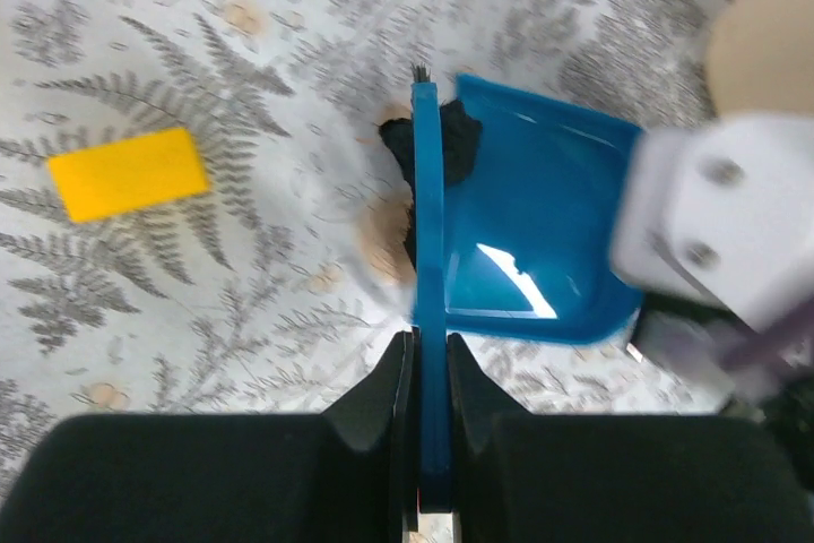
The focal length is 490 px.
### If the image is split into two equal columns numbered 0 and 1 from the right, which holds the yellow block @ (139, 172), column 0 or column 1?
column 1

### If crop_x is updated from the blue dustpan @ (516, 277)'s center x to the yellow block @ (139, 172)'s center x, does the crop move toward the left or right?
left

### If the picture were flipped upside down, would the yellow block @ (139, 172) be below the blue dustpan?
yes

